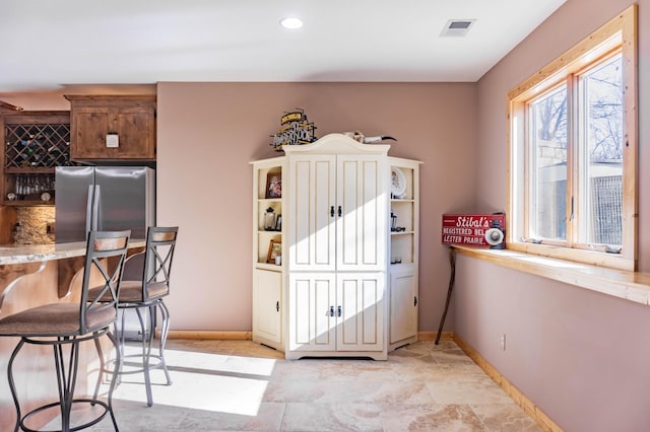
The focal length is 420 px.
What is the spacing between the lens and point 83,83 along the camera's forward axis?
4.55 meters

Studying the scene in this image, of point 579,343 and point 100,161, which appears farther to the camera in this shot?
point 100,161

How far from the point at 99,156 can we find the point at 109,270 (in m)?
1.39

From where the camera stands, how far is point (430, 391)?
10.2 ft

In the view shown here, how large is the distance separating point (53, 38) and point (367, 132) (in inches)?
113

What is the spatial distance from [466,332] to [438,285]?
0.56 m

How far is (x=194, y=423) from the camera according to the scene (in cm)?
264

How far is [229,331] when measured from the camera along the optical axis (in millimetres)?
4461

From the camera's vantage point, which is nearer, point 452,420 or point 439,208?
point 452,420

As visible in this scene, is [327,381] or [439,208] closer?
[327,381]

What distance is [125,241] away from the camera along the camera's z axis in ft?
7.30

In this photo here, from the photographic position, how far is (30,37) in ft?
10.9

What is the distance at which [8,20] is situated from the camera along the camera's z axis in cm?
305

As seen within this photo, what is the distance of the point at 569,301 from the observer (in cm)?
238

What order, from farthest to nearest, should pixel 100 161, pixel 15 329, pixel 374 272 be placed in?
1. pixel 100 161
2. pixel 374 272
3. pixel 15 329

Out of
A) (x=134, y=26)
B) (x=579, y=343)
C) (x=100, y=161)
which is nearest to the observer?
(x=579, y=343)

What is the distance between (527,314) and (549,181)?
1010 mm

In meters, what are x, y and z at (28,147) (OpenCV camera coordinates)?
(-3.30, -0.76, 4.73)

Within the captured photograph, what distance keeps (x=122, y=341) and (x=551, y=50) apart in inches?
148

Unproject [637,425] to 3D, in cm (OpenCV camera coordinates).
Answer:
(136, 91, 184)

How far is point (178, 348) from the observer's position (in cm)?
412

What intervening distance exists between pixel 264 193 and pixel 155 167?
134 cm

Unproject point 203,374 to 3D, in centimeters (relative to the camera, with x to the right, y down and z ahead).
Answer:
(-98, 129, 345)
